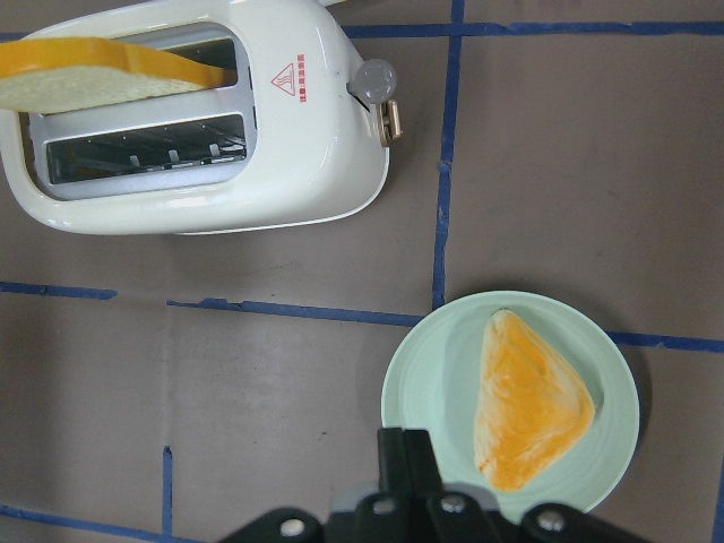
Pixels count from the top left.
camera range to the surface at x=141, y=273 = 49.1 cm.
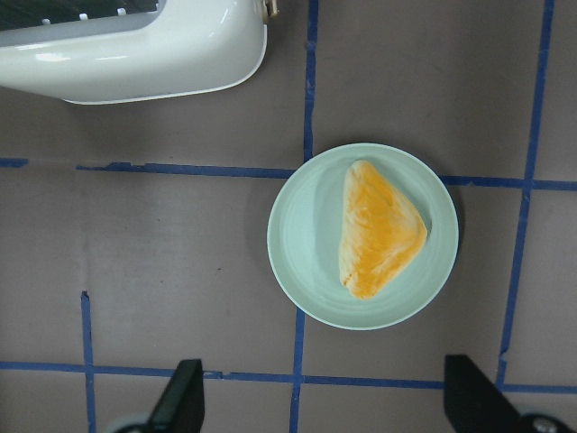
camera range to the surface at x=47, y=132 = 44.6 cm.
